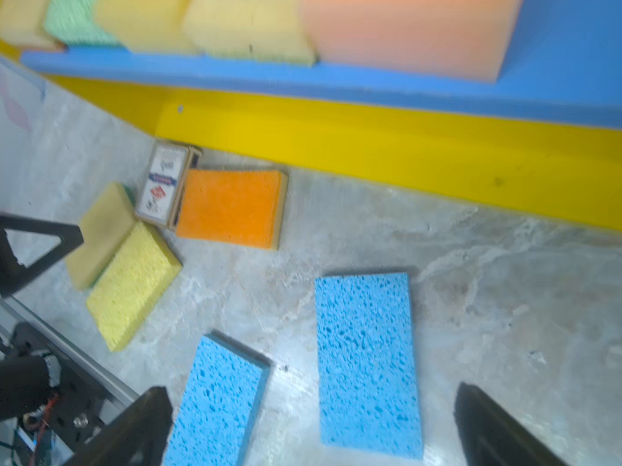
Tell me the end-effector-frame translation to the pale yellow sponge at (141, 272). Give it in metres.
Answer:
Using the gripper's own axes, the move from the fingertips to the pale yellow sponge at (141, 272) is 0.185 metres left, 0.102 metres down and 0.220 metres forward.
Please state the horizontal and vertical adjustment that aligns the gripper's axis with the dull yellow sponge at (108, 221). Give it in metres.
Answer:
The alignment correction needed for the dull yellow sponge at (108, 221) in the tool frame is 0.239 metres left and 0.067 metres down.
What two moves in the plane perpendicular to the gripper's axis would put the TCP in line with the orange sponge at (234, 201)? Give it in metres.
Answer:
To center the orange sponge at (234, 201) on the tool axis, the gripper moves 0.073 metres left and 0.022 metres down.
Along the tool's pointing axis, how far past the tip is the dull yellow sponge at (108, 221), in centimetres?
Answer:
26.8 centimetres from the fingertips.
